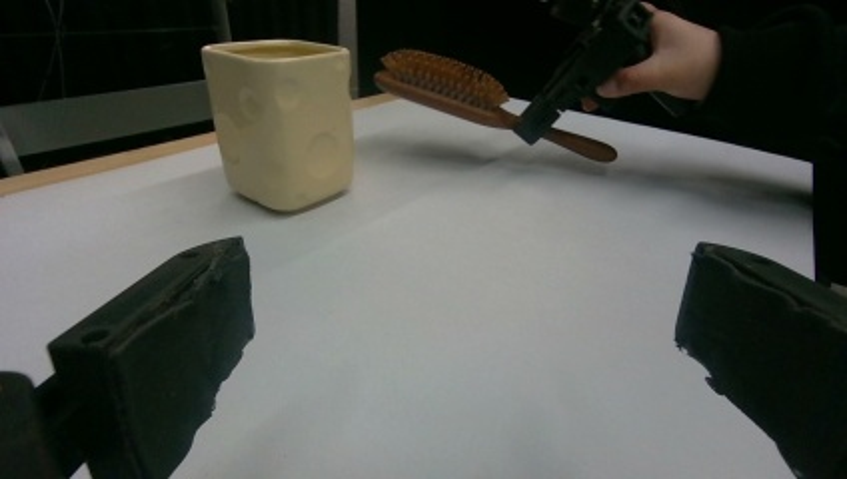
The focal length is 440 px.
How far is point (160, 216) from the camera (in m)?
0.313
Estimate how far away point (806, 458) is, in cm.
6.5
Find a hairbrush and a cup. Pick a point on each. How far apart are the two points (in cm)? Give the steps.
Hairbrush: pixel (424, 76), depth ≈ 39.9 cm
Cup: pixel (278, 80), depth ≈ 27.1 cm
Difference across the image ≈ 10.5 cm
Depth difference = 39.9 - 27.1 = 12.8 cm
Total distance = √(difference across the image² + depth difference²) = √(10.5² + 12.8²) = 16.6 cm
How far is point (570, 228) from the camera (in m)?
0.330
